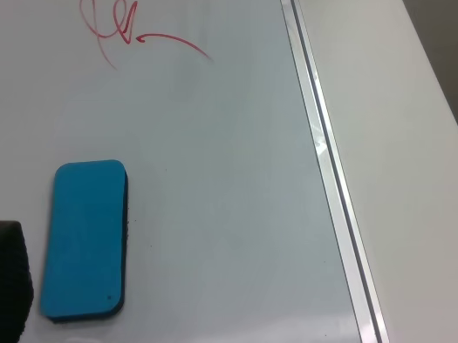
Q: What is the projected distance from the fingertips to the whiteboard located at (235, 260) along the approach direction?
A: 0.225 m
